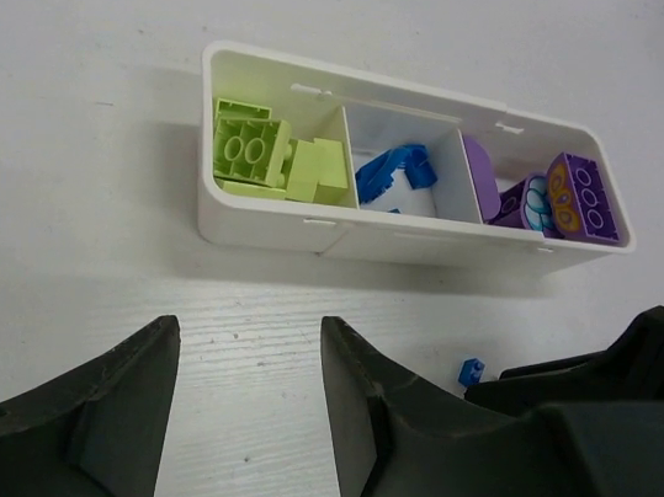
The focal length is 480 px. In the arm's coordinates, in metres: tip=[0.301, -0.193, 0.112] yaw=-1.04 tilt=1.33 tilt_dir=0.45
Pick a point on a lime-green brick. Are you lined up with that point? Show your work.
Lime-green brick: at (235, 187)
Spot straight below the gripper: (193, 389)
Offset right in the image ≈ 0.003 m
Offset up in the image ≈ 0.085 m
Image right, in the arm's axes = (cos(yaw), sin(yaw)) = (cos(-1.04), sin(-1.04)) = (0.506, -0.862)
Image up, in the arm's axes = (-sin(yaw), cos(yaw)) = (0.862, 0.506)
Move = offset right × image right + offset up × image up = 0.003 × (0.506, -0.862) + 0.085 × (0.862, 0.506) = (0.075, 0.040) m
Goal = tip + move = (0.301, -0.193) + (0.075, 0.040) = (0.376, -0.153) m
Length of the move = √(0.075² + 0.040²) = 0.085 m
Lined up (within 0.02 m)? 0.085 ≥ 0.02, so no
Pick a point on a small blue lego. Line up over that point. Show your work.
Small blue lego: at (473, 368)
Spot straight below the gripper: (193, 389)
Offset right in the image ≈ 0.171 m
Offset up in the image ≈ 0.023 m
Image right, in the arm's axes = (cos(yaw), sin(yaw)) = (cos(-1.04), sin(-1.04)) = (0.506, -0.862)
Image up, in the arm's axes = (-sin(yaw), cos(yaw)) = (0.862, 0.506)
Move = offset right × image right + offset up × image up = 0.171 × (0.506, -0.862) + 0.023 × (0.862, 0.506) = (0.106, -0.136) m
Goal = tip + move = (0.301, -0.193) + (0.106, -0.136) = (0.407, -0.329) m
Length of the move = √(0.106² + (-0.136)²) = 0.172 m
Lined up before the move (within 0.02 m)? 0.172 ≥ 0.02, so no
